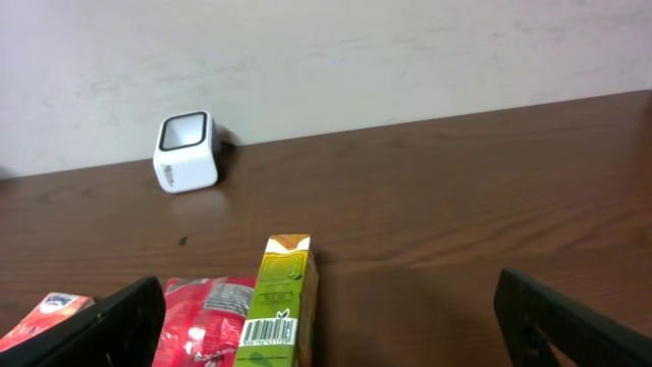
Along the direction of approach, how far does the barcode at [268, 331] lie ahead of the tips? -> 8.3 centimeters
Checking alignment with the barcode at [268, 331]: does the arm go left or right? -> left
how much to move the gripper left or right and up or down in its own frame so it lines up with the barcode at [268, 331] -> left: 3.6 centimeters, down: 10.7 centimeters
